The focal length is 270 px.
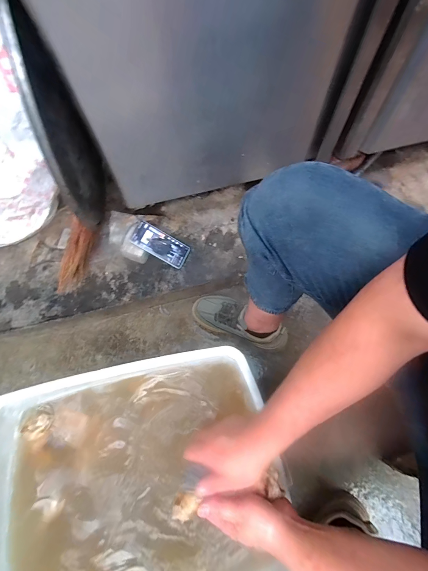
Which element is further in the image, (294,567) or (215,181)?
(215,181)

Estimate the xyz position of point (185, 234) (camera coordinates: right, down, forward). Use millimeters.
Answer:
(-89, -159, 855)

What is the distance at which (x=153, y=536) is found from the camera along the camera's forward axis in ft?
1.569

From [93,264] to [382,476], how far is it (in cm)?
96.7

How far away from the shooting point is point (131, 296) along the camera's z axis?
795mm

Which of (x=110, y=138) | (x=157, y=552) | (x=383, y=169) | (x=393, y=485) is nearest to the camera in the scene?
(x=157, y=552)

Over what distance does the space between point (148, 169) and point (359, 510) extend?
0.926 metres

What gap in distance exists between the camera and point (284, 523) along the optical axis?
0.351m

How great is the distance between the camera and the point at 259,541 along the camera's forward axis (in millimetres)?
353

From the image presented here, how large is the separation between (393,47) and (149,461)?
0.964 metres

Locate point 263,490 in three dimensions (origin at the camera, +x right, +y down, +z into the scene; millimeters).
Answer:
(72, 294, 394)

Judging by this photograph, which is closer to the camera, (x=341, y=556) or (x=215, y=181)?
(x=341, y=556)

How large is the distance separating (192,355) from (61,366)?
1.649 ft

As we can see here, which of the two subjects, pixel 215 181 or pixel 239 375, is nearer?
pixel 239 375

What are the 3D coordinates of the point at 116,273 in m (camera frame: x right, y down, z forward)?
(-0.294, -0.035, 0.824)

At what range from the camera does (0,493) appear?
18.56 inches

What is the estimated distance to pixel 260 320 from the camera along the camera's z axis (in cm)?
67.8

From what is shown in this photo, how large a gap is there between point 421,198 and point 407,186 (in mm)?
61

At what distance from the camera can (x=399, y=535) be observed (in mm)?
627

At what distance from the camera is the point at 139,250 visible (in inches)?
30.97

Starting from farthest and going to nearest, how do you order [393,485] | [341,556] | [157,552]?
[393,485], [157,552], [341,556]

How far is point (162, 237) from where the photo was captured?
807 millimetres

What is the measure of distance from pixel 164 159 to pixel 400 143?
67.2 centimetres
